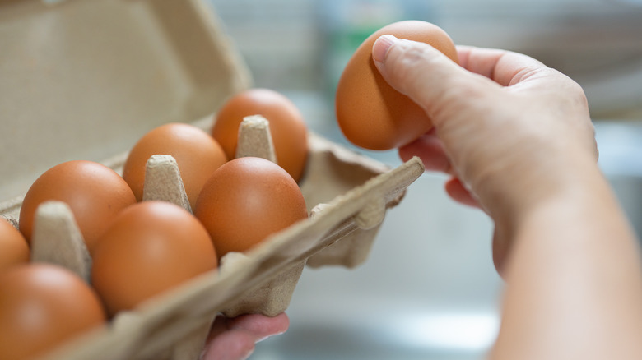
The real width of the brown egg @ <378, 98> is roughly 41 millimetres.
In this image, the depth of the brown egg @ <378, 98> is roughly 318 millimetres.
